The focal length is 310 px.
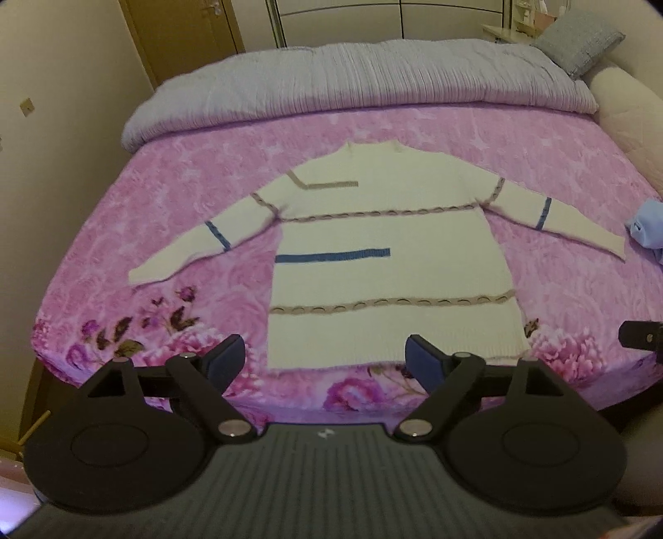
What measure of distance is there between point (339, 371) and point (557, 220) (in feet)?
1.947

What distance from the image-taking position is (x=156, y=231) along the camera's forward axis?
0.736 metres

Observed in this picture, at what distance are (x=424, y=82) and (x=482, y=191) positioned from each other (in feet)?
1.648

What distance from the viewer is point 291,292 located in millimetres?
544

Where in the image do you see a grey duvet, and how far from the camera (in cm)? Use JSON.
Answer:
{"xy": [352, 78], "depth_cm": 92.6}

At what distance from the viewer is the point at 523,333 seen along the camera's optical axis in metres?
0.418

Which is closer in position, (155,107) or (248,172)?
(248,172)

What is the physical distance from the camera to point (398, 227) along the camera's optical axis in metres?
0.607

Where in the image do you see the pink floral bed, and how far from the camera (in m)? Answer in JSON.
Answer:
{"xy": [206, 174], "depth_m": 0.869}

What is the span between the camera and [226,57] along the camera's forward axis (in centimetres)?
189.6

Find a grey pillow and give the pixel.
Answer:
[580,45]

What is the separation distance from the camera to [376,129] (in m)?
0.872

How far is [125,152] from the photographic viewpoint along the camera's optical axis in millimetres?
1834

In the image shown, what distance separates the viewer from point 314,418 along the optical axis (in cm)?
44.6

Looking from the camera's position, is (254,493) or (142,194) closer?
(254,493)

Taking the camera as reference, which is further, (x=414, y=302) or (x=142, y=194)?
(x=142, y=194)

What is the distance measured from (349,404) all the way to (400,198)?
0.446 metres

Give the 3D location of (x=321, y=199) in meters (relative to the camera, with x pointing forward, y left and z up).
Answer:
(0.701, 0.010, 0.149)

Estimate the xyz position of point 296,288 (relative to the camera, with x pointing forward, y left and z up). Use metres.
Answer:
(0.549, 0.052, -0.042)

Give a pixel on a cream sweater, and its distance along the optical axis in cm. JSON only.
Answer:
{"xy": [389, 231], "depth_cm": 60.4}

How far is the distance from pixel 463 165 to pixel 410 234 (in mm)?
307
